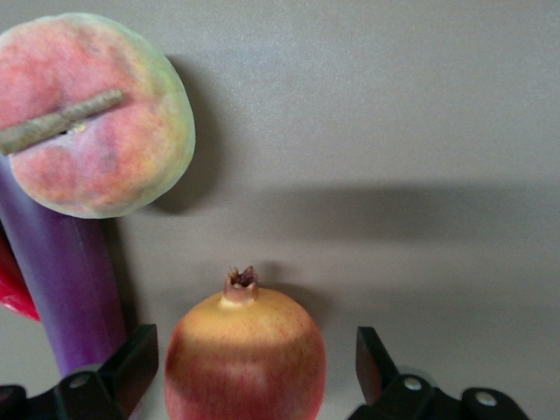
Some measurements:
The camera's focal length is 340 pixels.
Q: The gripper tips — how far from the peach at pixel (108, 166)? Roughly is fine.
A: about 0.10 m
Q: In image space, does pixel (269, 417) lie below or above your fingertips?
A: below
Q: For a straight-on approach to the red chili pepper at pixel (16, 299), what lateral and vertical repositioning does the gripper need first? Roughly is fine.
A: left by 0.15 m / up by 0.00 m
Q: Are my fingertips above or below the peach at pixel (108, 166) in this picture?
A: below
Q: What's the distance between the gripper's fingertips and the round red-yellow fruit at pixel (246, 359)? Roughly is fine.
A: about 0.03 m
